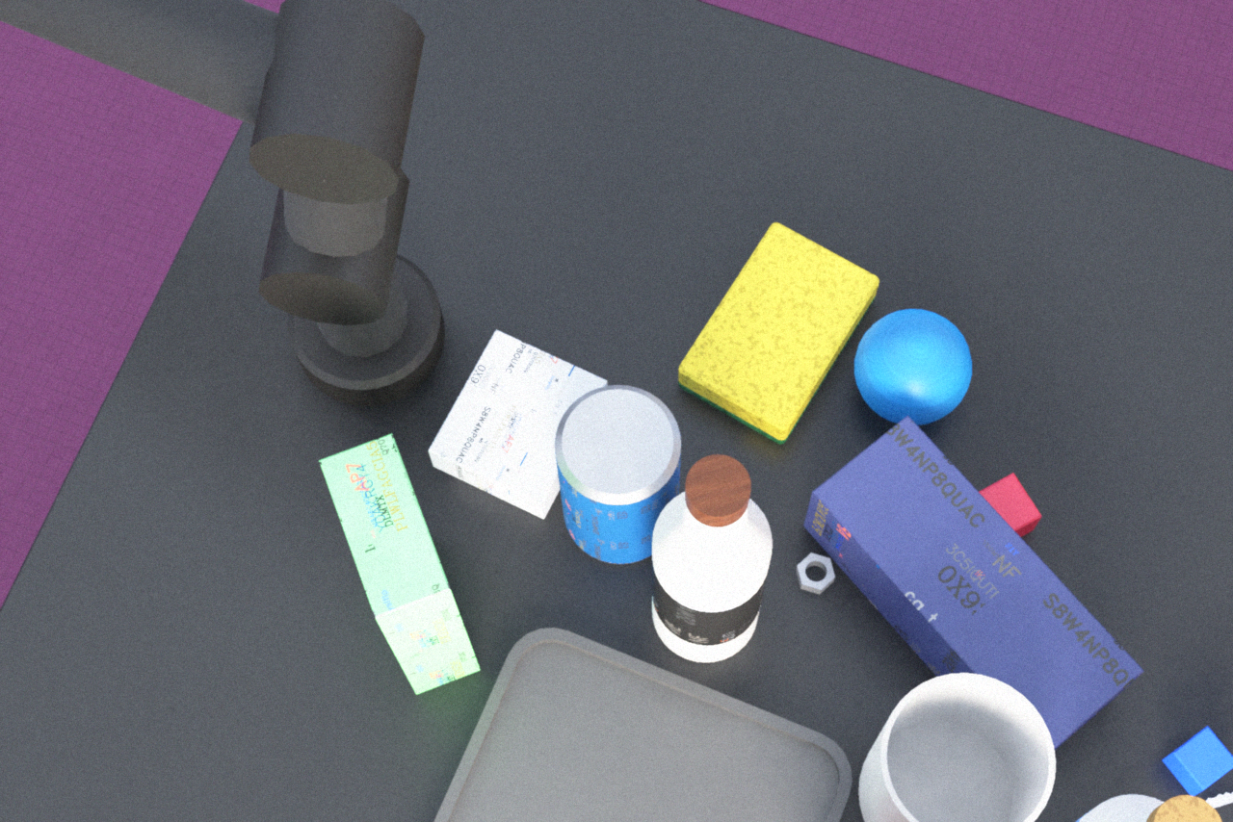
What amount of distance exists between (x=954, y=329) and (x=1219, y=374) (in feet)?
0.565

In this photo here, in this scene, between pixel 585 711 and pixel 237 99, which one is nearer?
pixel 237 99

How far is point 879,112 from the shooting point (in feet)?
4.024

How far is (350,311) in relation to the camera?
1043 millimetres

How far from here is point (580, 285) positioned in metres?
1.190

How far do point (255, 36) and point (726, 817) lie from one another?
0.486m

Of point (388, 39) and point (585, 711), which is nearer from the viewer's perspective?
point (388, 39)

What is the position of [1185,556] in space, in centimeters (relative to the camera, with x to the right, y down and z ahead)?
(32.4, 8.3, 112.6)

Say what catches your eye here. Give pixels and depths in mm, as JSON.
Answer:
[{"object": "nut", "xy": [821, 563], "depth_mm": 1120}, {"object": "sponge", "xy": [777, 332], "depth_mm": 1148}]

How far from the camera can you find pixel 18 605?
3.698 ft

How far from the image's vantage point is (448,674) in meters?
1.091

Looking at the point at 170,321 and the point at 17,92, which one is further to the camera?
the point at 17,92

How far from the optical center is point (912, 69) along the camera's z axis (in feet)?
4.056

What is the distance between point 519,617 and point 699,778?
13.6 cm

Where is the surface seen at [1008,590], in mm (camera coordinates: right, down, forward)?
(208, 96, 1052)

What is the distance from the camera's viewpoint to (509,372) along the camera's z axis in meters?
1.139

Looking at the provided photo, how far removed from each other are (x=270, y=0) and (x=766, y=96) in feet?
3.600

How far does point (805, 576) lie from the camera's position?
111.5 cm
